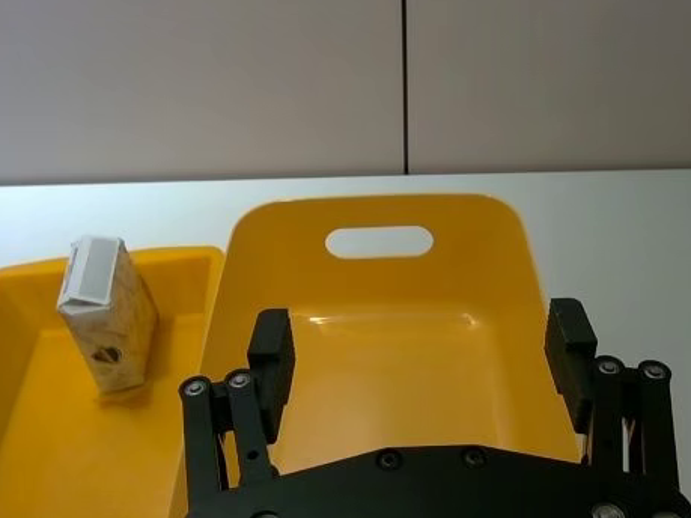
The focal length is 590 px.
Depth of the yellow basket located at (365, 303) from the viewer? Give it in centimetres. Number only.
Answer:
51
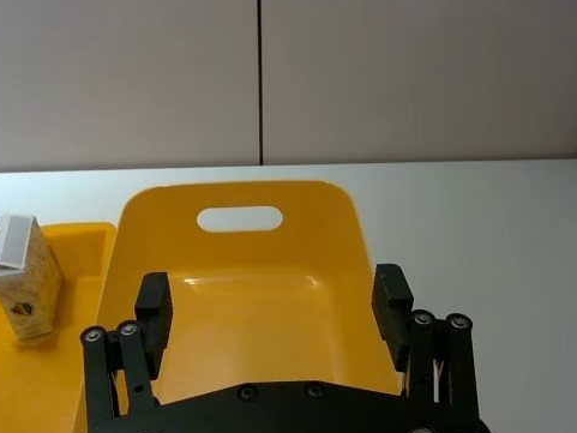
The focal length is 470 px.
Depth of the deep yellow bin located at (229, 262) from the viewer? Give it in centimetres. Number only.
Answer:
50
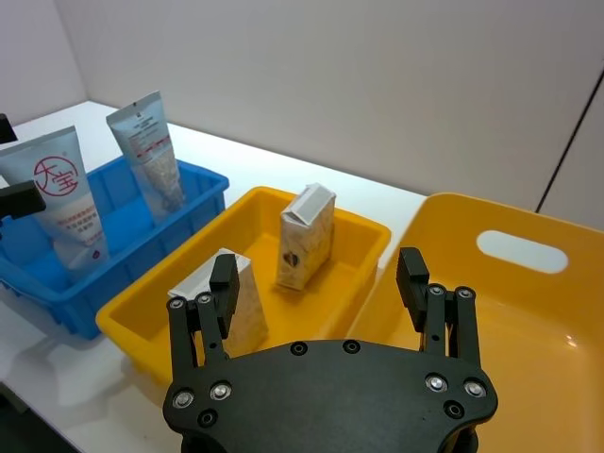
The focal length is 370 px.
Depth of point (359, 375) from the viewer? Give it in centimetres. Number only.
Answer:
11
